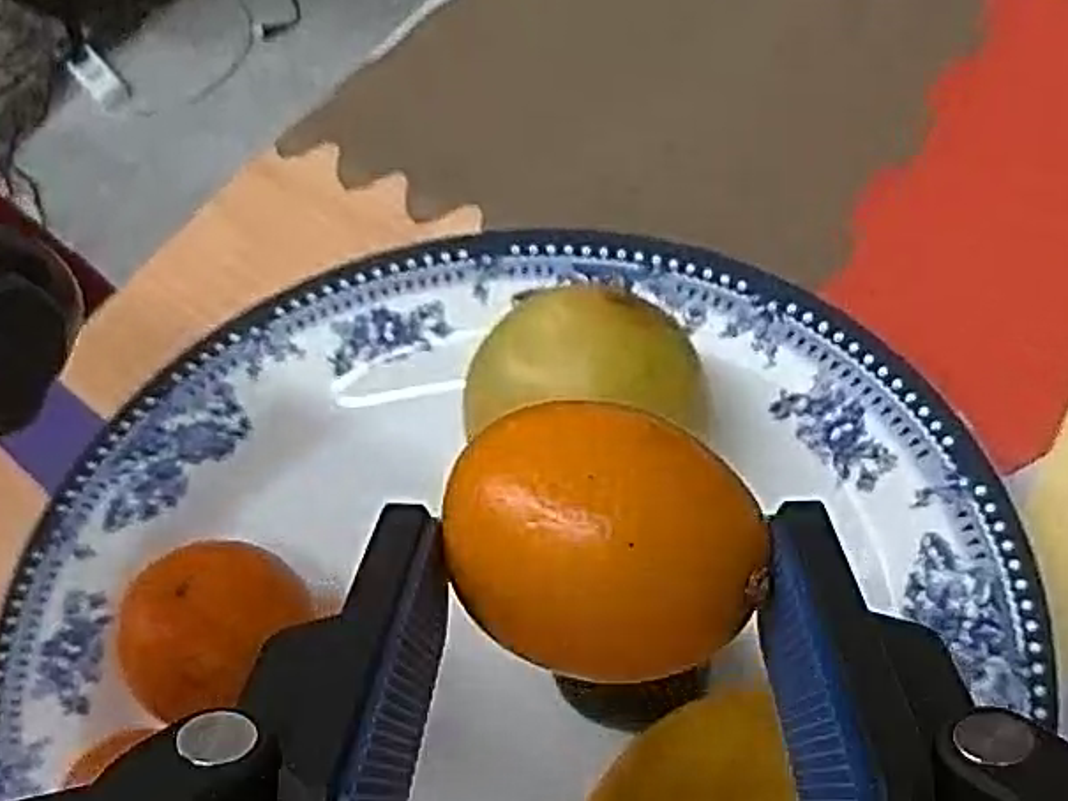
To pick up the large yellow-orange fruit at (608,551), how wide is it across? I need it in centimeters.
3.5 cm
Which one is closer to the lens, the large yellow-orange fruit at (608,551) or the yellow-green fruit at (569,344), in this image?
The large yellow-orange fruit
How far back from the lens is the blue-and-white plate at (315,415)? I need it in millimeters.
251 mm
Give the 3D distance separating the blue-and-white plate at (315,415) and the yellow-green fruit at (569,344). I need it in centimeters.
8.1 cm
